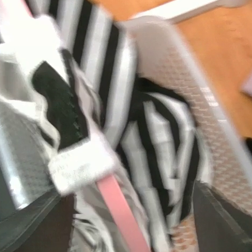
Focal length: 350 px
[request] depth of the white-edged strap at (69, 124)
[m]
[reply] 0.136 m
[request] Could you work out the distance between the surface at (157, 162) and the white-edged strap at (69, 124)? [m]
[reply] 0.296 m
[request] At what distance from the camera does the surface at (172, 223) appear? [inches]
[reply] 18.3 in
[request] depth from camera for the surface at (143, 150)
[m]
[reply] 0.417 m
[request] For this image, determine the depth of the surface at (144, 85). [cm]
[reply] 48.2 cm
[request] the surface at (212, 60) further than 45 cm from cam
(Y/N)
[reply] Y
